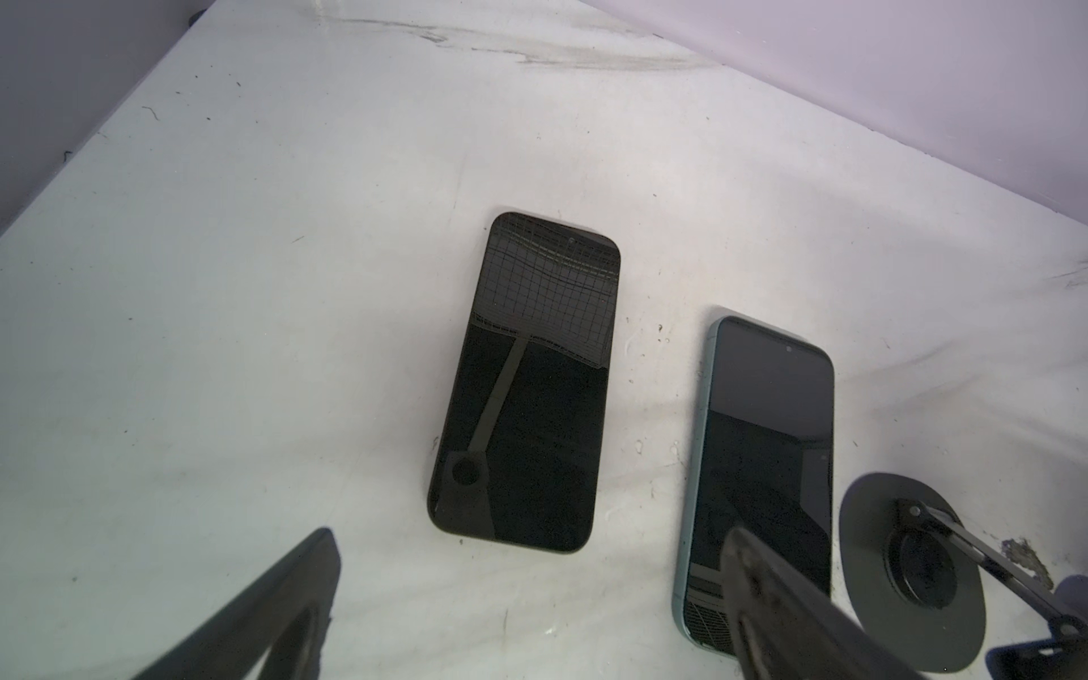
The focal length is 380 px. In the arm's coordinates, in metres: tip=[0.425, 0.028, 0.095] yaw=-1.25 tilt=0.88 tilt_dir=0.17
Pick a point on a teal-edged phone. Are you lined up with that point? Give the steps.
Teal-edged phone: at (765, 459)
Where the gripper would land if lowered vertically: (499, 536)
Offset right in the picture ≈ 0.133 m
Offset up in the picture ≈ 0.030 m
Picture right, in the arm's axes = (cos(yaw), sin(yaw)) = (cos(-1.25), sin(-1.25)) = (0.315, -0.949)
Picture up, in the arm's axes = (-sin(yaw), cos(yaw)) = (0.949, 0.315)
Move = offset right × picture right + offset up × picture up = 0.133 × (0.315, -0.949) + 0.030 × (0.949, 0.315) = (0.070, -0.117) m
Target = tip + move = (0.425, 0.028) + (0.070, -0.117) = (0.495, -0.089) m
Length of the move = √(0.070² + (-0.117)²) = 0.136 m
Lined up (within 0.02 m)? 0.136 ≥ 0.02, so no
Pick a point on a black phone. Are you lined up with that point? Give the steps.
Black phone: at (525, 383)
Where the gripper would land if lowered vertically: (499, 536)
Offset right in the picture ≈ 0.010 m
Offset up in the picture ≈ 0.062 m
Picture right, in the arm's axes = (cos(yaw), sin(yaw)) = (cos(-1.25), sin(-1.25)) = (0.315, -0.949)
Picture up, in the arm's axes = (-sin(yaw), cos(yaw)) = (0.949, 0.315)
Move = offset right × picture right + offset up × picture up = 0.010 × (0.315, -0.949) + 0.062 × (0.949, 0.315) = (0.062, 0.010) m
Target = tip + move = (0.425, 0.028) + (0.062, 0.010) = (0.487, 0.038) m
Length of the move = √(0.062² + 0.010²) = 0.063 m
Lined up (within 0.02 m)? 0.063 ≥ 0.02, so no
